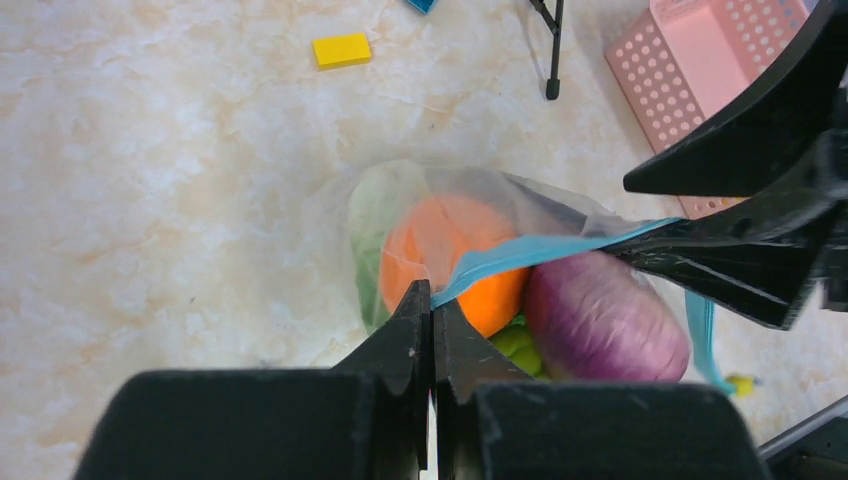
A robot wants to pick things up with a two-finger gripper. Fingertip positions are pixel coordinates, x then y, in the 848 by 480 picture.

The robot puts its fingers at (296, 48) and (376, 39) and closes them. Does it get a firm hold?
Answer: Yes

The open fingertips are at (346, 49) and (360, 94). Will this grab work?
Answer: No

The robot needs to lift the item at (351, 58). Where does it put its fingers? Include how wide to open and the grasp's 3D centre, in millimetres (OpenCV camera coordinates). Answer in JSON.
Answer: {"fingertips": [[333, 31], [348, 77]], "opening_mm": 46, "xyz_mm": [-85, -176, 407]}

